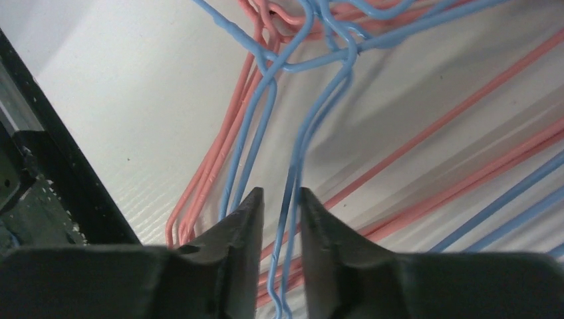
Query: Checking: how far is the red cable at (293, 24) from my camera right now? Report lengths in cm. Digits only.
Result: 15.8
